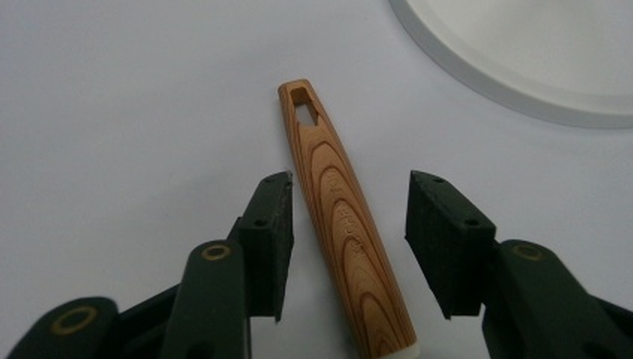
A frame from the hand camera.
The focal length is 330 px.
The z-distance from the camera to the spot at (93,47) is 170 mm.
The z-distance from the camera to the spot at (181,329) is 50 mm.
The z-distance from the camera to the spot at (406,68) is 174 mm.
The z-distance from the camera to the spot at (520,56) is 170 mm.
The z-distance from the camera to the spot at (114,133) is 153 mm.
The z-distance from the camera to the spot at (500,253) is 68 mm.
